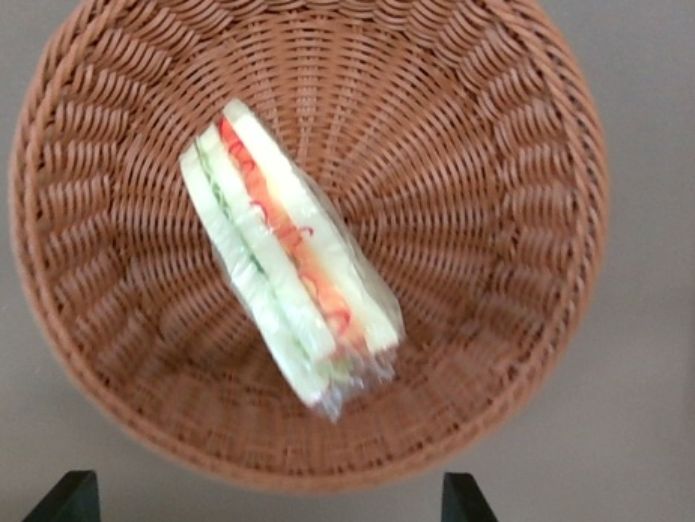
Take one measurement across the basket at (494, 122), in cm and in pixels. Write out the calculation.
Physical span ≈ 28.8 cm
Edges: (11, 207), (606, 207)
Span in pixels = 606 - 11 = 595 px
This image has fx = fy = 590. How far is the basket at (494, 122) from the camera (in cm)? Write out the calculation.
Distance from the camera = focal length × physical span / span in pixels = 590 × 28.8 / 595 = 28.6 cm
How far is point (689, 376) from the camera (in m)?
0.377
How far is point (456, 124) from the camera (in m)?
0.311
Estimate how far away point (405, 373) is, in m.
0.353
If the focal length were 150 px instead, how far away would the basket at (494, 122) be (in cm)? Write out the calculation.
Distance from the camera = focal length × physical span / span in pixels = 150 × 28.8 / 595 = 7.3 cm
